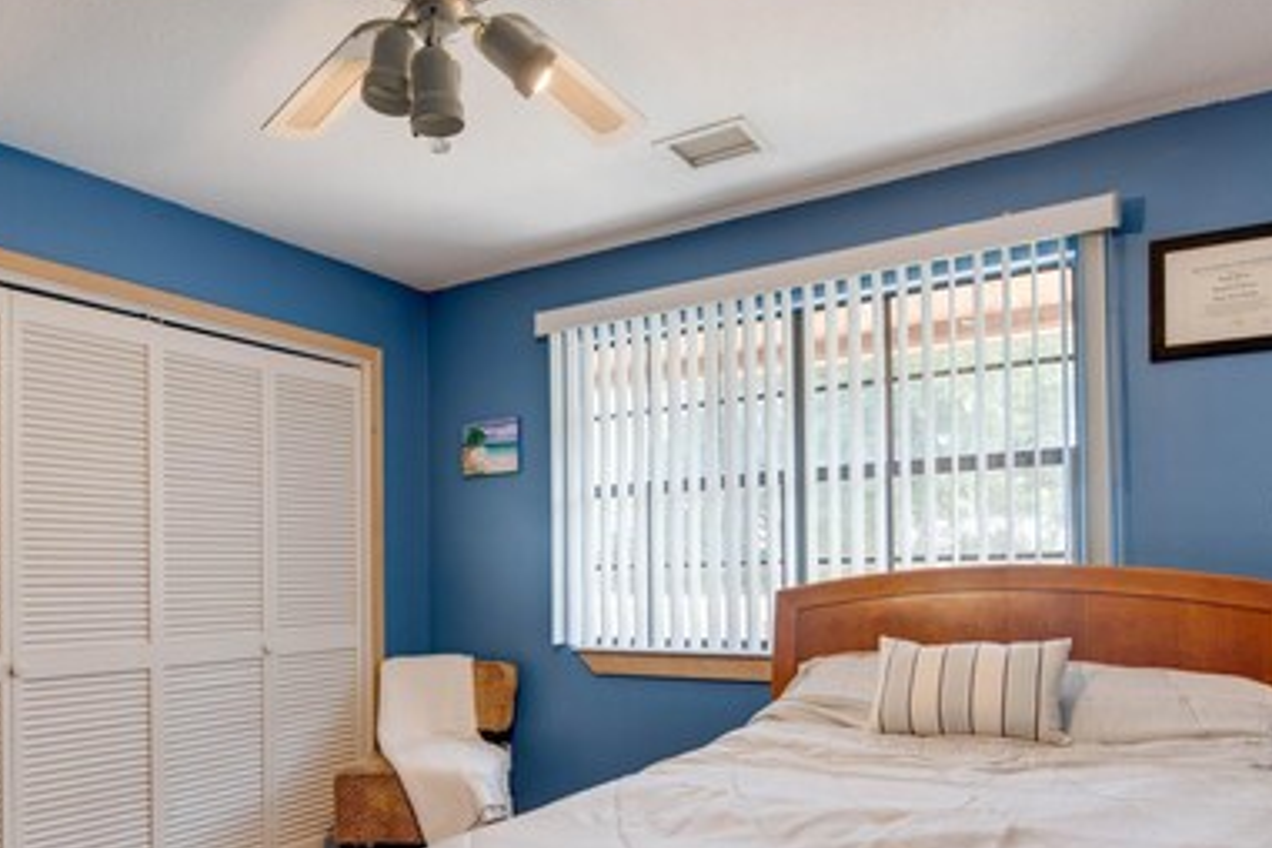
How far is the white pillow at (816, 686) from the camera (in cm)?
269.5
